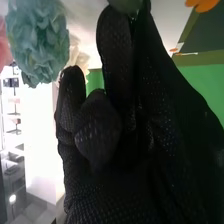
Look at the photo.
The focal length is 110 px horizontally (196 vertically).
Compute the depth of the spot at 36,13 in camera coordinates. Measure in metres. A rough figure will do. Leave out the unit.
0.07

